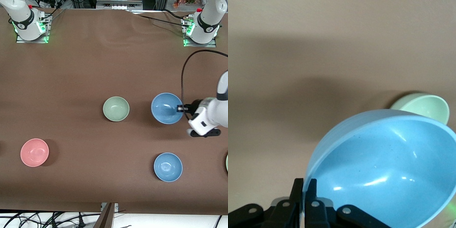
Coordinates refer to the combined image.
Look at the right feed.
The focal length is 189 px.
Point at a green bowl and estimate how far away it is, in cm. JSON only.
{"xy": [422, 107], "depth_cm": 39.8}
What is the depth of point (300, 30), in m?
0.305
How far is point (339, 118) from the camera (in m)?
0.403
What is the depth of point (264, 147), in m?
0.401
